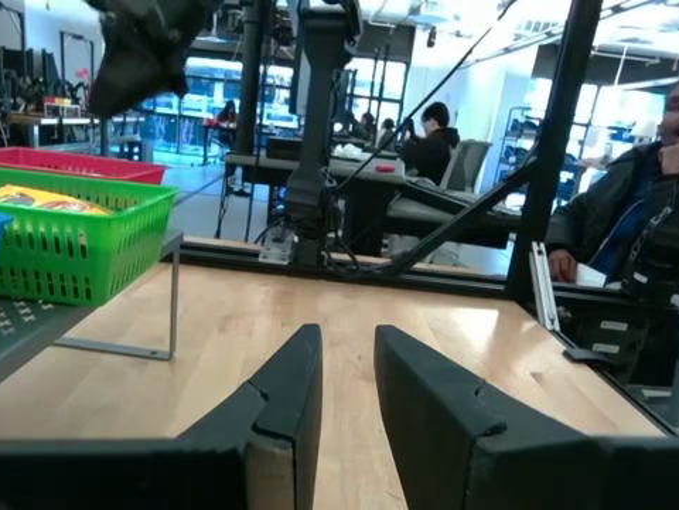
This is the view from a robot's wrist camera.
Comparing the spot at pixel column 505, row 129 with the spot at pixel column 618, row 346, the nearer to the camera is the spot at pixel column 618, row 346.
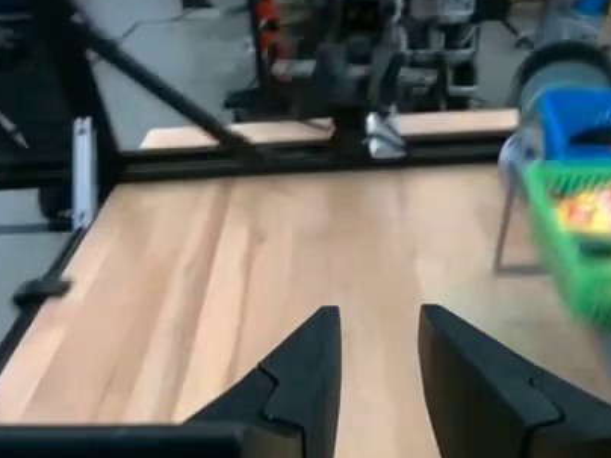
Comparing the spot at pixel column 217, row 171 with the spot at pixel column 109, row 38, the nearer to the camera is the spot at pixel column 109, row 38.
